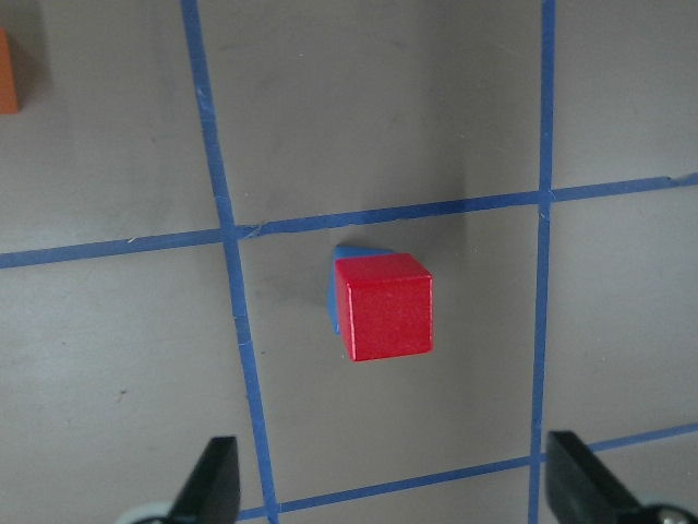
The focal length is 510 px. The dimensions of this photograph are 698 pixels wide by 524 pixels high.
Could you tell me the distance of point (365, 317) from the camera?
0.928 feet

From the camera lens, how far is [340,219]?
1.194ft

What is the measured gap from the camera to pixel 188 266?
0.355m

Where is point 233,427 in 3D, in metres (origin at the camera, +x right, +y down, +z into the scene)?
(-0.092, 0.129, 0.397)

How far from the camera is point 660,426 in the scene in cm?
47.0

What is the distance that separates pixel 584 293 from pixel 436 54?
0.224 meters

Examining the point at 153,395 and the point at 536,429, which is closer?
the point at 153,395

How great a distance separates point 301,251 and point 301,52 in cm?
13.3

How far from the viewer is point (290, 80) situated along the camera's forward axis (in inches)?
13.06

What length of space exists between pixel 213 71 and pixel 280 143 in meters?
0.061

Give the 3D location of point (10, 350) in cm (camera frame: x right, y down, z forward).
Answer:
(-23.8, 6.2, 35.2)

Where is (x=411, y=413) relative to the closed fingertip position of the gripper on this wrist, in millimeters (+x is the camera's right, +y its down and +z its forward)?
(38, 67, 260)

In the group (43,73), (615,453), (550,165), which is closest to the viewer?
(43,73)

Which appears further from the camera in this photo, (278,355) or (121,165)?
(278,355)

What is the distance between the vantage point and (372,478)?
1.419ft

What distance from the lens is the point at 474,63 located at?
0.348 metres

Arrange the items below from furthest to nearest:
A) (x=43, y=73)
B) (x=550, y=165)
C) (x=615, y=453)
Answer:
1. (x=615, y=453)
2. (x=550, y=165)
3. (x=43, y=73)

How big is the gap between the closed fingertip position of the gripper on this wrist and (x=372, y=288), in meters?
0.127

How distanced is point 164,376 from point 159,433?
50 millimetres

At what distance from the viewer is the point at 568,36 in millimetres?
353

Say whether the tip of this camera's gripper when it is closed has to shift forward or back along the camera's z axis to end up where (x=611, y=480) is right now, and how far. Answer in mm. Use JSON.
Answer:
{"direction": "back", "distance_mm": 45}

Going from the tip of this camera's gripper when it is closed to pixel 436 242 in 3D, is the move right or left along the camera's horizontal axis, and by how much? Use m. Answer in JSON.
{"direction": "right", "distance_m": 0.052}

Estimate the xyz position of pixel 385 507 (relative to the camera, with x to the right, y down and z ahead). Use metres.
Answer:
(0.030, 0.214, 0.444)

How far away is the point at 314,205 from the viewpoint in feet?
1.174

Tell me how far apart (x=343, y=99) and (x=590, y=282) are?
0.810ft

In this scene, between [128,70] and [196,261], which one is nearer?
[128,70]

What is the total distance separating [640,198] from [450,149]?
0.537 feet
